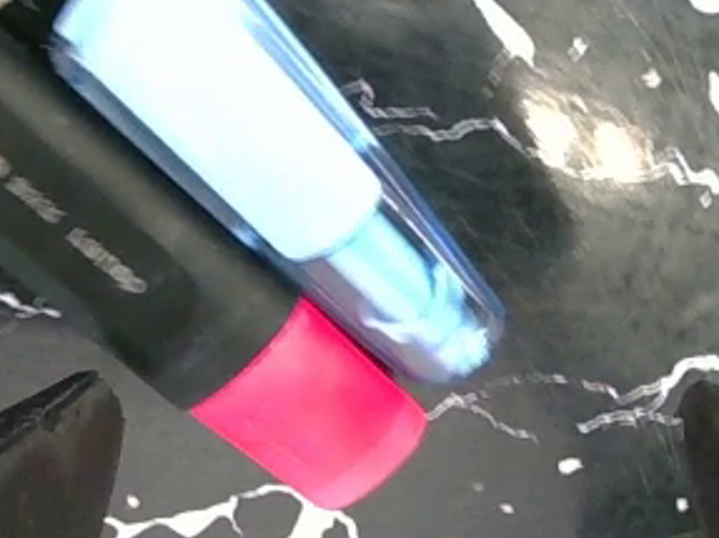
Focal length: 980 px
**Distance of the spot at [166, 384] from the lens, in cm?**
14.8

**How far off is the spot at [419, 529] from whoever took this picture, in cm?**
19.3

**Tell me the distance from the viewpoint to the spot at [537, 336]. [cm]**
17.6

**Which is further into the scene, the spot at [359, 103] or the spot at [502, 489]?**
spot at [502, 489]

**the depth at the spot at [46, 311], in cm?**
16.0

